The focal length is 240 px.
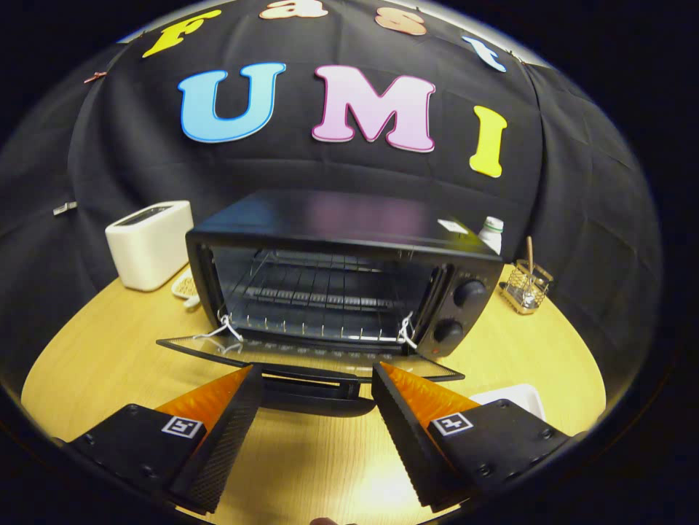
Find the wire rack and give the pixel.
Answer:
(314, 292)

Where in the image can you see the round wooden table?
(95, 351)

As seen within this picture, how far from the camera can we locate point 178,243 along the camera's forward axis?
41.5 centimetres

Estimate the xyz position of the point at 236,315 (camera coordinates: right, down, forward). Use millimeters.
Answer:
(-149, 81, 285)

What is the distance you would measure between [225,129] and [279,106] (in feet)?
0.536

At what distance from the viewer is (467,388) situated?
25.8cm

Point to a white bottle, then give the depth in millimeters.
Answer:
(492,232), 393 millimeters

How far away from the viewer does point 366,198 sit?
36.5 centimetres

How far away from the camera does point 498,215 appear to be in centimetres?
79.0

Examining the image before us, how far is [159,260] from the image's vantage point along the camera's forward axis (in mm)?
360

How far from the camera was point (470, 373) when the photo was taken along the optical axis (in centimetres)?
28.4

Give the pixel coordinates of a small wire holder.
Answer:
(526, 286)

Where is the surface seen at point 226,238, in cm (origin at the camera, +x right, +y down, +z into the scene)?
(-11.1, -2.6, 19.7)

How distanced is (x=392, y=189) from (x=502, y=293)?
1.474 feet

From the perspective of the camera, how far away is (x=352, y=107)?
1.745ft

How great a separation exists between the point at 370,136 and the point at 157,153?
621 mm

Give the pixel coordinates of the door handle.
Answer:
(314,398)

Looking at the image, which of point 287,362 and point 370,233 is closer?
point 370,233

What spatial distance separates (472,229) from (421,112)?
1.628 feet

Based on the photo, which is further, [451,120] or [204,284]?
[451,120]

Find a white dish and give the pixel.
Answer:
[518, 398]

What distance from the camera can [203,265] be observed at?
211mm

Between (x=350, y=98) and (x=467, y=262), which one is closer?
(x=467, y=262)
